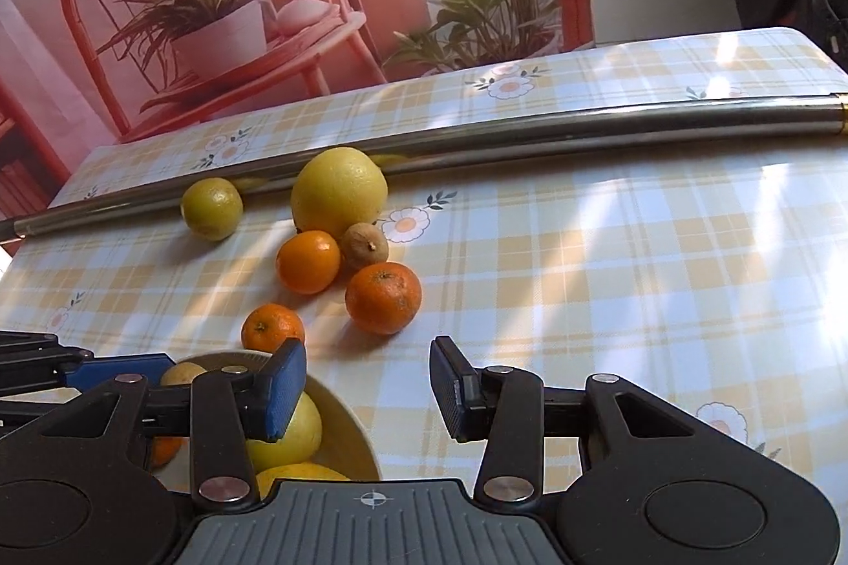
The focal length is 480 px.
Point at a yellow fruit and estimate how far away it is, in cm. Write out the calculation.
Location: (341, 189)
Edge pixels: (292, 216), (379, 169)
Span in pixels = sqrt((379 - 292)^2 + (216 - 169)^2) = 99 px
Actual span: about 6.0 cm
Distance = focal length * actual span / span in pixels = 480 * 6.0 / 99 = 29.1 cm
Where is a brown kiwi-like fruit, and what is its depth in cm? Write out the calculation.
Location: (362, 245)
Edge pixels: (341, 251), (385, 238)
Span in pixels = sqrt((385 - 341)^2 + (251 - 238)^2) = 46 px
Actual span: about 2.6 cm
Distance = focal length * actual span / span in pixels = 480 * 2.6 / 46 = 27.1 cm
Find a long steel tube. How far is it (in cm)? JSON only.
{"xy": [499, 139], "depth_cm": 29.5}
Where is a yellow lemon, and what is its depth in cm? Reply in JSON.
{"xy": [312, 467], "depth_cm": 16.7}
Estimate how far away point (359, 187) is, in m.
0.28
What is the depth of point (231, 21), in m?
0.63
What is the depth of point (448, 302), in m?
0.25
